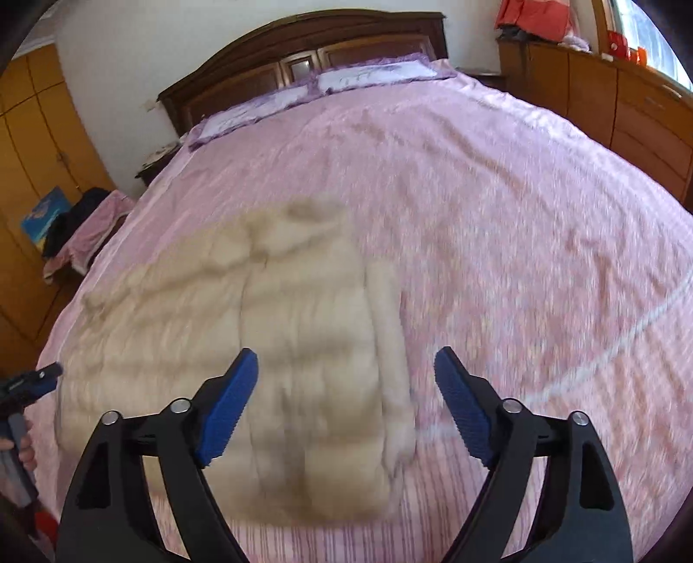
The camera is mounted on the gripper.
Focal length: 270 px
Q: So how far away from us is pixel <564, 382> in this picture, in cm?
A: 13.5 centimetres
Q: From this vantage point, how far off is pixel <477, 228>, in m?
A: 0.257 metres
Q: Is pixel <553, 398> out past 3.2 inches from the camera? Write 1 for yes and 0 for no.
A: 1
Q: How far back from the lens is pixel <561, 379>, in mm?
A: 137 millimetres
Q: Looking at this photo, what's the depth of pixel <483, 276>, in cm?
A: 21.6 centimetres
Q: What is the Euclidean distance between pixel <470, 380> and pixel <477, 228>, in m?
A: 0.219 metres
